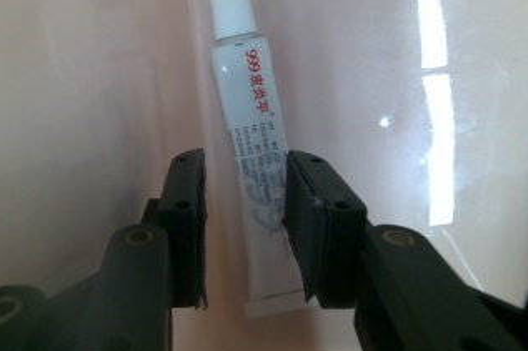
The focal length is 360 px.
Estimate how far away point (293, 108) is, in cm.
14.9
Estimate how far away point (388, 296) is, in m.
0.061
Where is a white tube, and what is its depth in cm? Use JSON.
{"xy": [240, 54], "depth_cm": 10.5}
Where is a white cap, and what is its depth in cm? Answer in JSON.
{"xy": [234, 14], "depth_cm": 11.0}
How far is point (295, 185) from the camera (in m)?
0.094
